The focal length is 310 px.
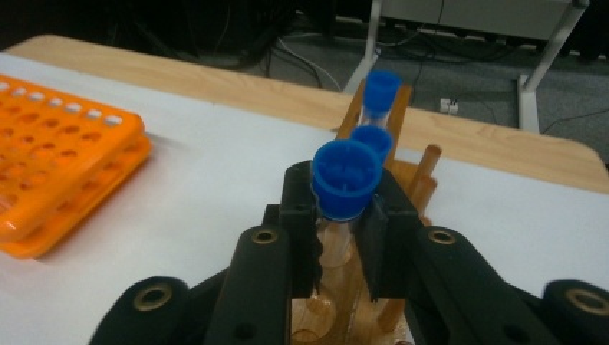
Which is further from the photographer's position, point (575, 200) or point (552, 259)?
point (575, 200)

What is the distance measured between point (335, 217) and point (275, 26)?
1897 mm

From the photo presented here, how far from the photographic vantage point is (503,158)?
0.314 metres

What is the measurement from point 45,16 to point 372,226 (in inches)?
60.49

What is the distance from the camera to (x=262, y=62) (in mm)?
1691

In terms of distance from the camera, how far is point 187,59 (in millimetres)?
1501

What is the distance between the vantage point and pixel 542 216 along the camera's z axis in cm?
24.3

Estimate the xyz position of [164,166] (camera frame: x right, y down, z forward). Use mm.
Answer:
(-127, -5, 283)

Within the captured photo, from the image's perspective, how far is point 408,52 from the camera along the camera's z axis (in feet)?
5.694

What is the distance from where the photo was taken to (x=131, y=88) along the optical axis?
36.8 cm

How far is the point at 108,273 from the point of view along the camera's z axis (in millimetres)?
213

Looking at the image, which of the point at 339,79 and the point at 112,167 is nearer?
the point at 112,167

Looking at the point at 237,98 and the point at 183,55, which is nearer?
the point at 237,98

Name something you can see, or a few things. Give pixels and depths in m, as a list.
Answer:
- blue-capped tube [346,178]: 0.093 m

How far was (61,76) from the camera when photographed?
0.387 metres

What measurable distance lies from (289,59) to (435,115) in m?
1.467

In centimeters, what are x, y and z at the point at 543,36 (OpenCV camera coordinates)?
(100.6, -56.7, 129.9)

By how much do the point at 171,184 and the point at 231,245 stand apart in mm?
85
